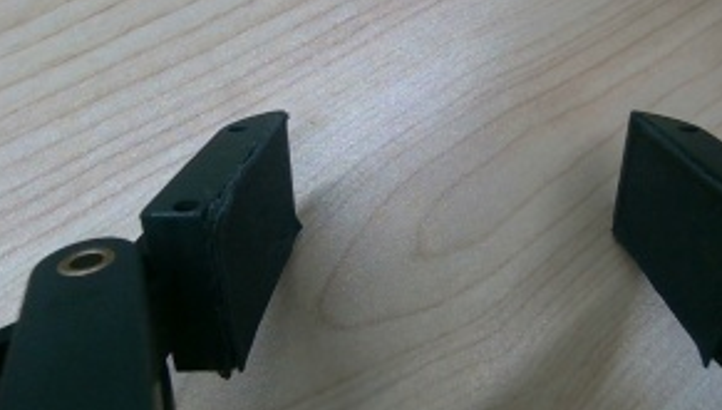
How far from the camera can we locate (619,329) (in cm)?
9.4

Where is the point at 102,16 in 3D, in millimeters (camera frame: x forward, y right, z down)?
(132, -60, -45)

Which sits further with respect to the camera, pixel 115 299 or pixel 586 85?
pixel 586 85

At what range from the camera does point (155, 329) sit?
6.5cm

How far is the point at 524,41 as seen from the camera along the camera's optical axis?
0.119m

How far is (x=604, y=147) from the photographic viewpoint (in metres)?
0.107

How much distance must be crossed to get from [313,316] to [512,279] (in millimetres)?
37

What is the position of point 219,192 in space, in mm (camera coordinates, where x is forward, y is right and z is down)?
(72, -18, -2)

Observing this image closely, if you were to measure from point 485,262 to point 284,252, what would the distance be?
0.123ft

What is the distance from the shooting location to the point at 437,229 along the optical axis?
4.11 inches

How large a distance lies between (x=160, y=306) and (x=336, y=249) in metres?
0.039

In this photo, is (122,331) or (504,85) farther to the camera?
(504,85)

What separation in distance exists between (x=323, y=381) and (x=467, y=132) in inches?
2.20

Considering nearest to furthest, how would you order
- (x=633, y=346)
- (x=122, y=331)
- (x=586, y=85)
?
(x=122, y=331) → (x=633, y=346) → (x=586, y=85)

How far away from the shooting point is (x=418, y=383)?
3.72 inches

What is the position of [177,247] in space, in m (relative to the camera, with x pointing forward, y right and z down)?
(0.069, -0.022, 0.005)

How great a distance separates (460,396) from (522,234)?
3.2cm

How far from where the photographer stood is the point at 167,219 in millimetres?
68

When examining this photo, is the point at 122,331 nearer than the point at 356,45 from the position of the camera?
Yes

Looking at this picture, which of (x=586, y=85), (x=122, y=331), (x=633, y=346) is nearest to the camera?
(x=122, y=331)

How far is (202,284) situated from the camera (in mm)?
71

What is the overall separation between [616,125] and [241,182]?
0.079m

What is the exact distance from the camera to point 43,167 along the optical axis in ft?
0.386
